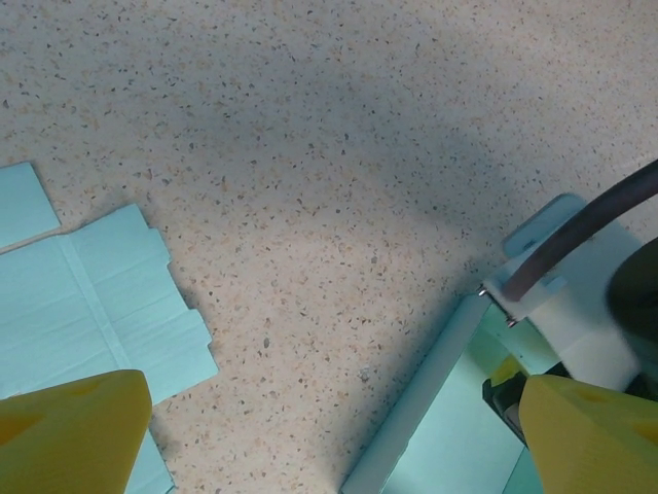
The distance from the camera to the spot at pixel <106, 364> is 19.4 centimeters.
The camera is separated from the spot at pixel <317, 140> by 25.9 centimeters.
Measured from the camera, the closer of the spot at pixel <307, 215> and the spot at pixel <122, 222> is the spot at pixel <122, 222>.
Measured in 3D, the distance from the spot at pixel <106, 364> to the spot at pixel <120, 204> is 8.2 centimeters.
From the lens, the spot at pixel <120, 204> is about 21.1 centimeters away.
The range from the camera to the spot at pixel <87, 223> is 20.4 centimeters.
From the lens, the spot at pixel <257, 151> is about 24.3 centimeters away.
